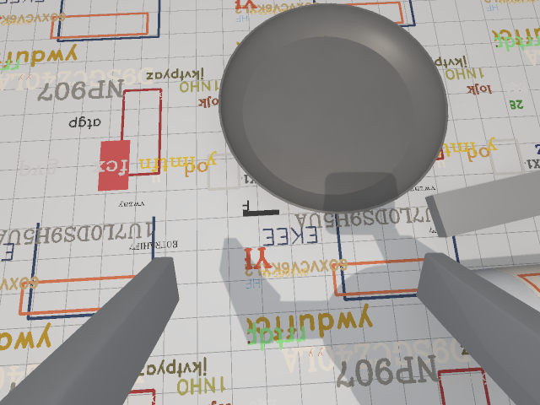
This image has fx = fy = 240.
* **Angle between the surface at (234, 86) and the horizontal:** 39 deg
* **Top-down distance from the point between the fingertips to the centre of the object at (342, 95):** 4.6 inches
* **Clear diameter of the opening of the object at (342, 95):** 6.1 inches
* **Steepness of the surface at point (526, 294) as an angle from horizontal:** 38 deg
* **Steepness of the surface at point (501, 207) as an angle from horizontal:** 0 deg
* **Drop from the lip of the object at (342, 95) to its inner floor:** 0.5 inches
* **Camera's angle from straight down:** 10 deg
